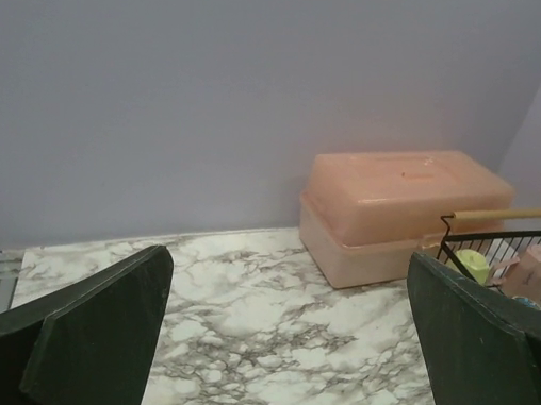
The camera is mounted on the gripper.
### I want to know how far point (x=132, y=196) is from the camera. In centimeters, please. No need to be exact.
84 cm.

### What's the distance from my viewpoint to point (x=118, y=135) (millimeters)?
762 mm.

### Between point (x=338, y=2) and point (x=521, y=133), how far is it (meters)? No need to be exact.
0.62 m.

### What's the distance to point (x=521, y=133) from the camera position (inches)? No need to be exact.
40 in.

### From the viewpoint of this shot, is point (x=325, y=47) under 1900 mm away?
Yes.

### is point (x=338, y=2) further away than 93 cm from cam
No.

